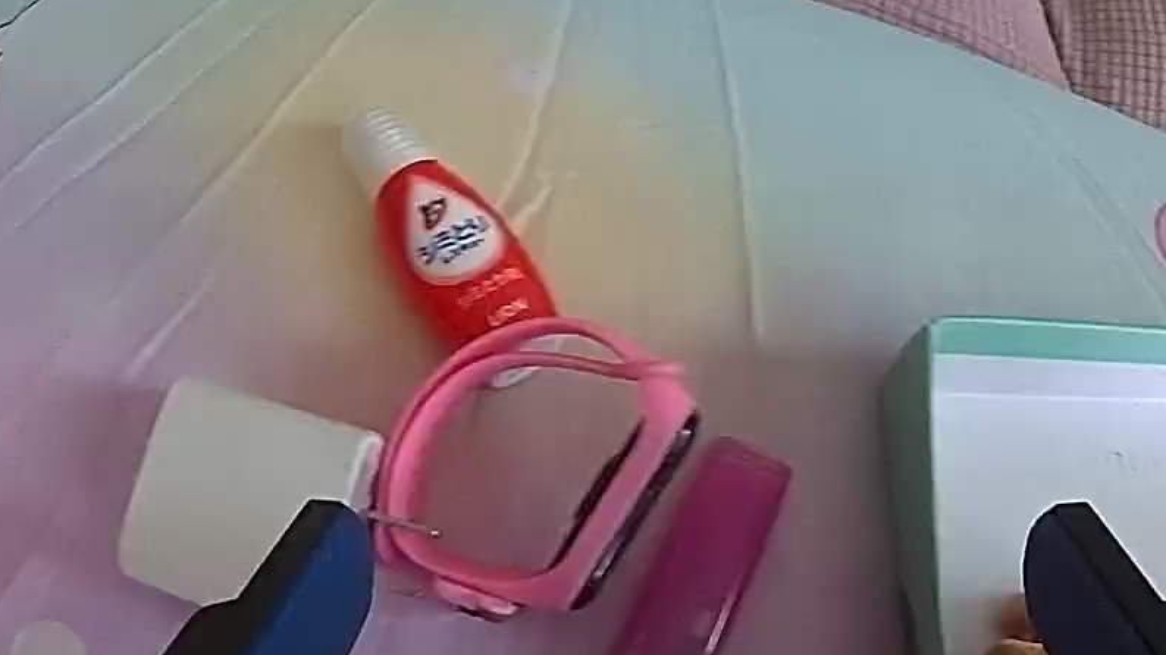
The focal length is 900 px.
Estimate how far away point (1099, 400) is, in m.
0.22
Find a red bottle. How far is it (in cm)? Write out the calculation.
Location: (472, 275)
Opposite edges: (388, 256), (481, 200)
Size in pixels = sqrt((481 - 388)**2 + (256 - 200)**2) = 109 px
True size ~ 2.5 cm
Distance from the camera = focal length * true size / size in pixels = 900 * 2.5 / 109 = 20.6 cm
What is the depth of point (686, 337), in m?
0.21
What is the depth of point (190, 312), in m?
0.18
